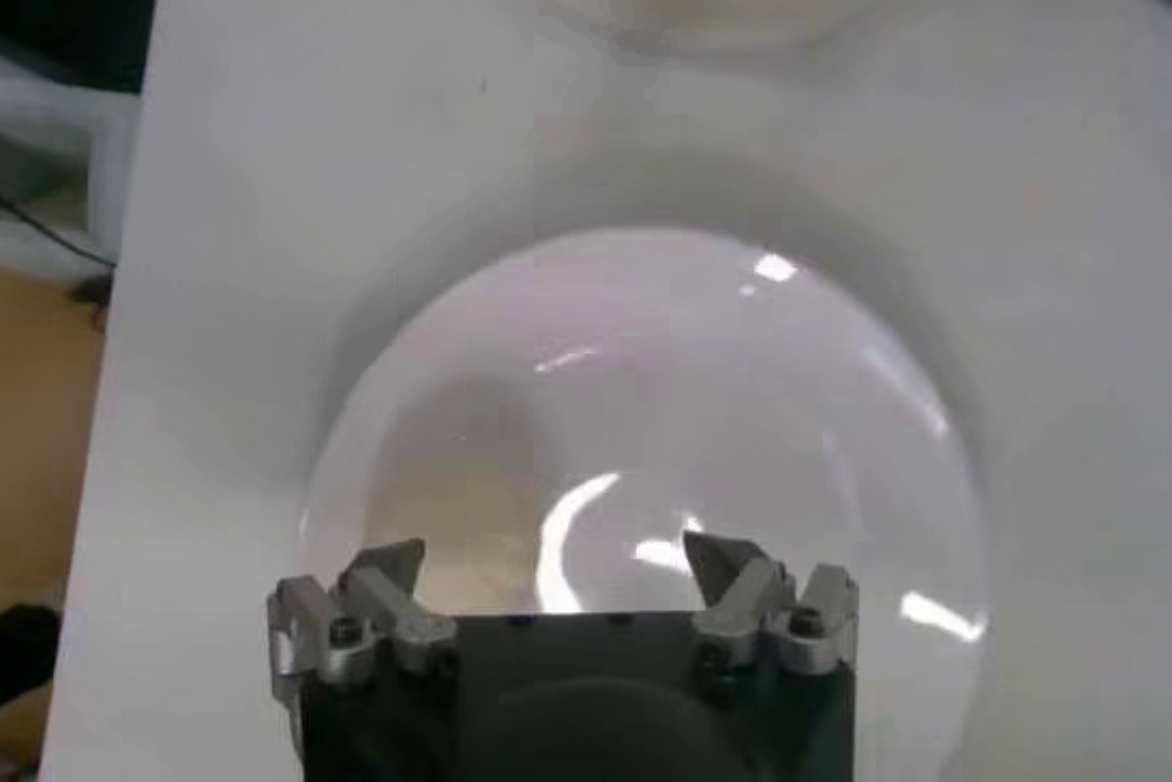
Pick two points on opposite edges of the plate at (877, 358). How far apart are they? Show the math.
Real size ≈ 29.7 cm
Edge pixels: (385, 353), (981, 575)
Size in the image = √((981 − 385)² + (575 − 353)²) = 636 px
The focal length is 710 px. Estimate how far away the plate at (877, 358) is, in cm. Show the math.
Distance = focal length × real size / size in the image = 710 × 29.7 / 636 = 33.2 cm
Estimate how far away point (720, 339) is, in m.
0.333
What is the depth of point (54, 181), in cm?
93.5
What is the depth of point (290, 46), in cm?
34.3
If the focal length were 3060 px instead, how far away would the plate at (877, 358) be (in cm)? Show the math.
Distance = focal length × real size / size in the image = 3060 × 29.7 / 636 = 142.9 cm
